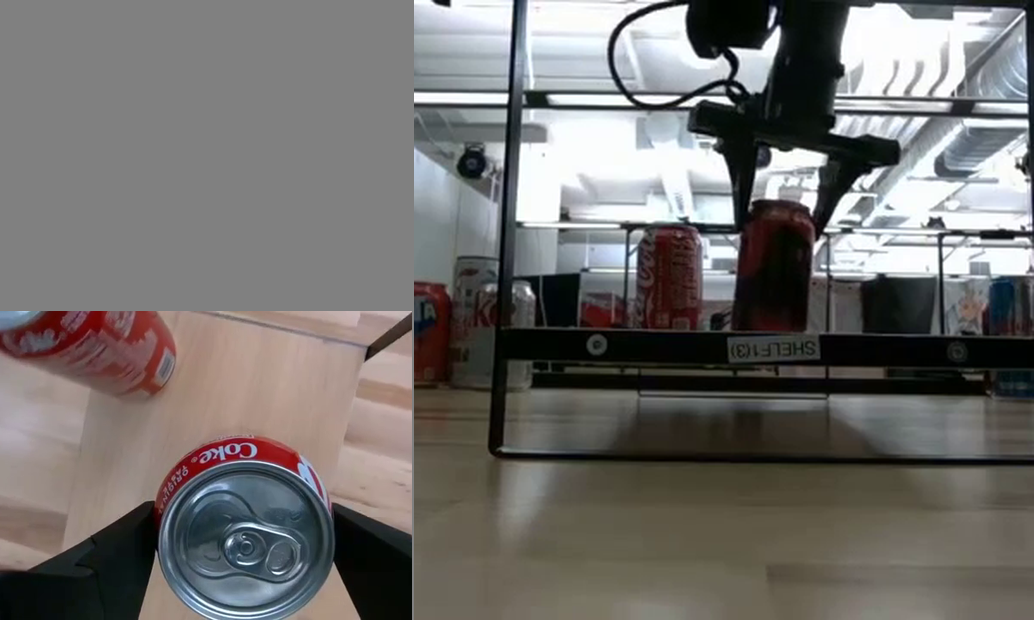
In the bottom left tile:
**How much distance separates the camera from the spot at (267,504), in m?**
I'd say 0.086 m.

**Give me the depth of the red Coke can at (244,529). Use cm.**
It's about 8.6 cm away.

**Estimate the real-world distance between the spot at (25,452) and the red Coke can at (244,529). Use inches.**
About 10.9 in apart.

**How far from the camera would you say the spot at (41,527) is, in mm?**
About 286 mm.

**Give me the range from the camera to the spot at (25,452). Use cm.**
Looks like 28.3 cm.

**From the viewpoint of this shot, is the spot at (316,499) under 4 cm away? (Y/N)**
N.

